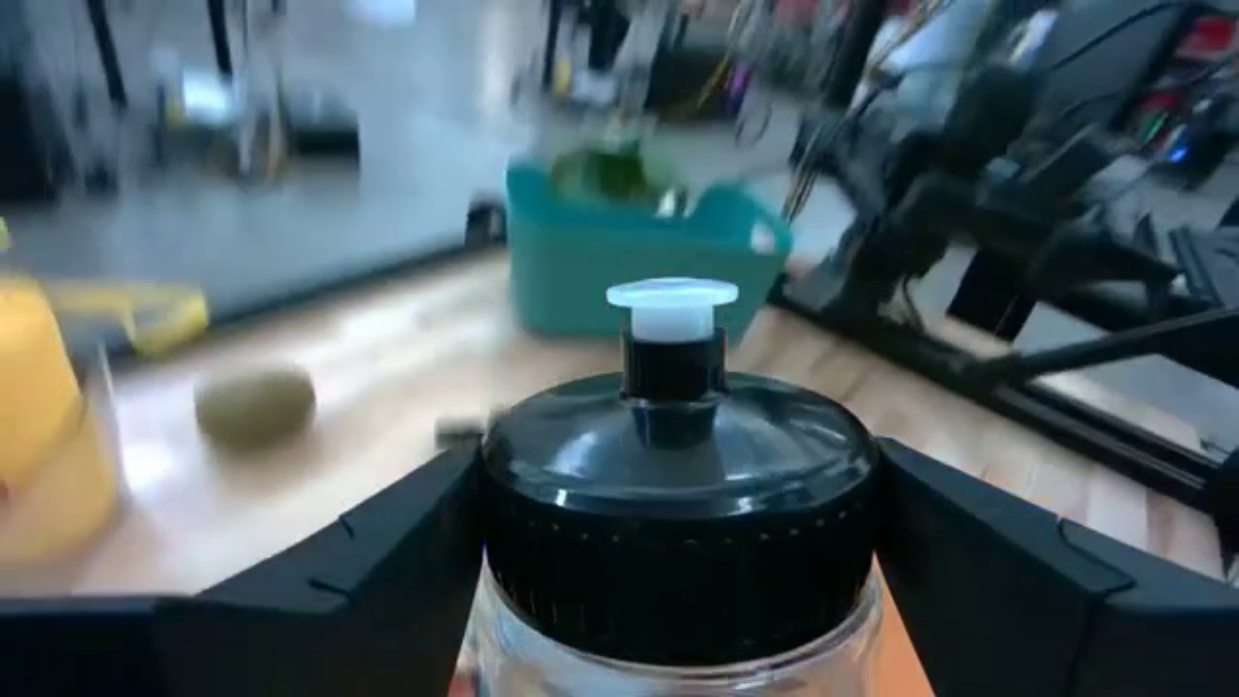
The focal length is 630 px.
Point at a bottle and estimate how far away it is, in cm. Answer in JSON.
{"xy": [678, 618], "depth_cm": 7.8}
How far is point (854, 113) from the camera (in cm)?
75.3
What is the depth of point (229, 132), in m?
3.147
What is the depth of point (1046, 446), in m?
0.598
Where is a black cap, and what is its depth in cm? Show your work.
Position in the image: (676, 465)
Edge pixels: (488, 499), (870, 499)
Size in pixels = 870 − 488 = 382 px
True size ≈ 5.4 cm
Distance = focal length × true size ÷ size in pixels = 630 × 5.4 ÷ 382 = 8.9 cm
